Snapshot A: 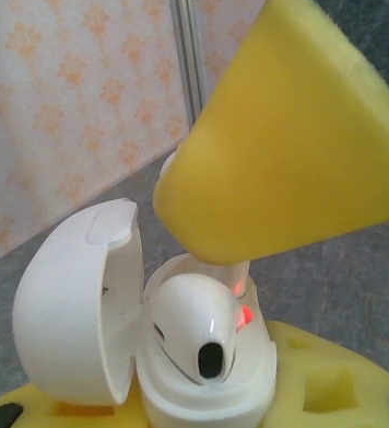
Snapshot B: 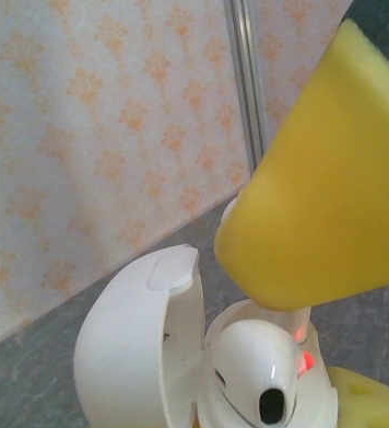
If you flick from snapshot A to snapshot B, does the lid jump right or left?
Right.
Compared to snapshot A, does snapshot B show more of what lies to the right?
No.
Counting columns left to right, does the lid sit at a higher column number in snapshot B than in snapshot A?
Yes.
